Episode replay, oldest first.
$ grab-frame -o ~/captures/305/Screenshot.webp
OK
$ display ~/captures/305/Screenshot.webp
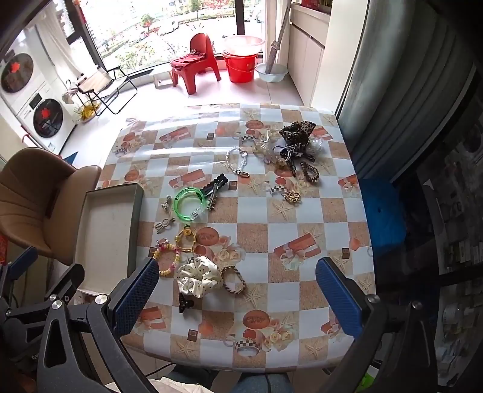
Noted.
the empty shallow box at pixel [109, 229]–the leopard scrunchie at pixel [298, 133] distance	56 centimetres.
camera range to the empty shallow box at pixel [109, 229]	41 centimetres.
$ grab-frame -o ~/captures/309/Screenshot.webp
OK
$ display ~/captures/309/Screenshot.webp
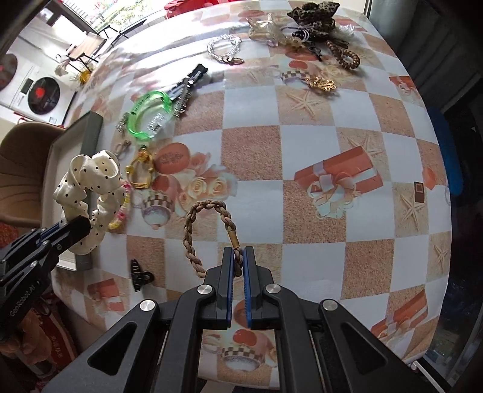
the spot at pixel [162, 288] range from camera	20 centimetres.
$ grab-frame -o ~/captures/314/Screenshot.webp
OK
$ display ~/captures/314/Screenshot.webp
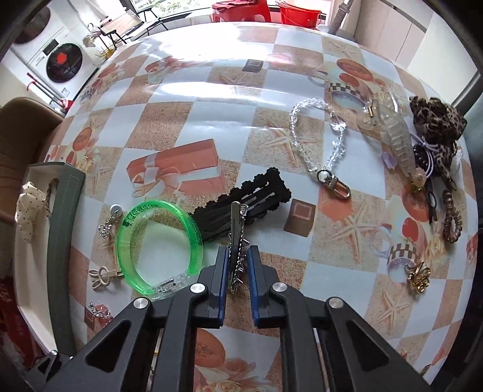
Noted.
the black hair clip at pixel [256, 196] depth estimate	13 centimetres.
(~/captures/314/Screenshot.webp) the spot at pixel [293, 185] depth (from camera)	14 centimetres.
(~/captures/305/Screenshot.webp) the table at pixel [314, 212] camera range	40 centimetres.
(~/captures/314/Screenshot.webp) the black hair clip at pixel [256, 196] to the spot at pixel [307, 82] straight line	14 centimetres.
